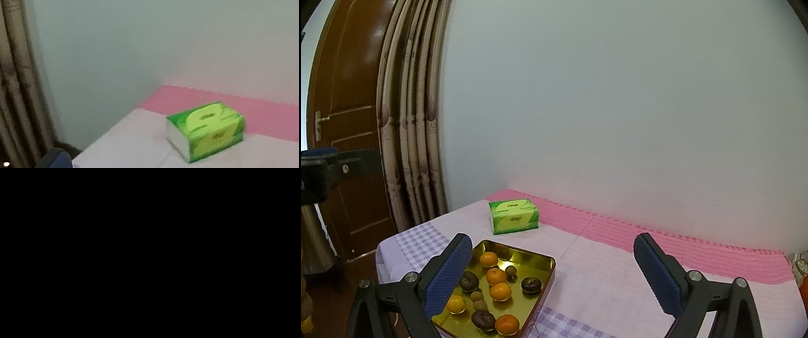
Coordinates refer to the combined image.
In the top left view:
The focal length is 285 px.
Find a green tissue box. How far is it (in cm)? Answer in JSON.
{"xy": [206, 131], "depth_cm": 53.0}
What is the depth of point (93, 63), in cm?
96.1
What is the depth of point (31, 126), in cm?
115.7
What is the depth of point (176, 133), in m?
0.554
